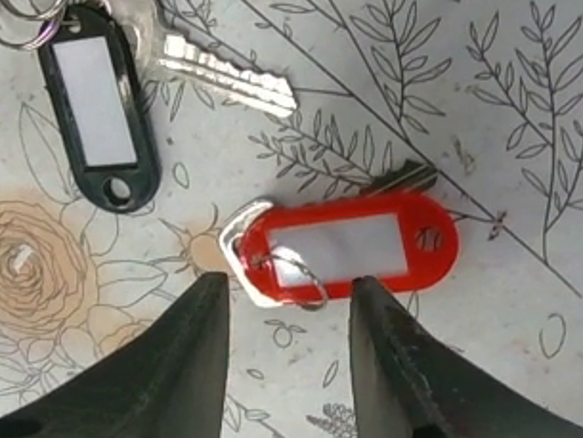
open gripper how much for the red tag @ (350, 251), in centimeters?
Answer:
2.3cm
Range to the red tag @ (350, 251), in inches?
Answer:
6.5in
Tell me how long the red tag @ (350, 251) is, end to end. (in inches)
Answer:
2.1in
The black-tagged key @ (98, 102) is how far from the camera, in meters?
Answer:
0.167m
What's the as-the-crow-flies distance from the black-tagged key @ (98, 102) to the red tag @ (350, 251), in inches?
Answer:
2.6in
